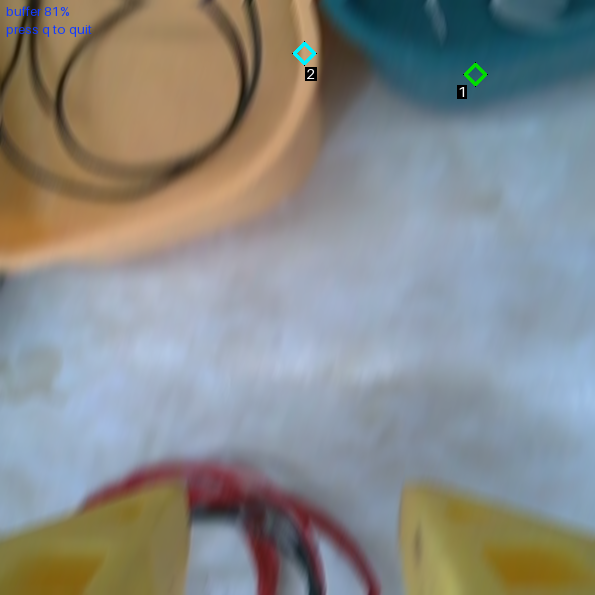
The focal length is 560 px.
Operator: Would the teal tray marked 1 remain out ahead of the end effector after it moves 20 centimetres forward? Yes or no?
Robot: no
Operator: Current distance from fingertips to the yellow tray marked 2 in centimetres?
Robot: 13.6 centimetres
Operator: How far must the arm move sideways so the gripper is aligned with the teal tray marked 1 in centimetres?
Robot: 5.6 centimetres to the right
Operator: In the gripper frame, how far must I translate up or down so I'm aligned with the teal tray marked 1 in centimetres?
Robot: 6.1 centimetres up
